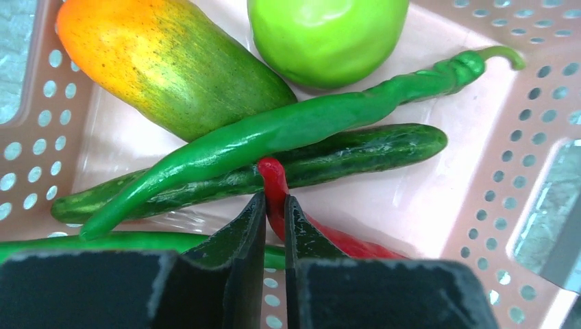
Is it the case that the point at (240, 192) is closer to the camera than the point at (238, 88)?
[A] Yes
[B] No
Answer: [B]
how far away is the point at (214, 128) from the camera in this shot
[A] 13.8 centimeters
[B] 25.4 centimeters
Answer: [A]
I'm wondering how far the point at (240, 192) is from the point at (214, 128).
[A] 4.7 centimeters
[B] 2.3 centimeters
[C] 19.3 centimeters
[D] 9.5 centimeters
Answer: [A]
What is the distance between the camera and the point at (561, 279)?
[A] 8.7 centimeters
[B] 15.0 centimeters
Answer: [B]
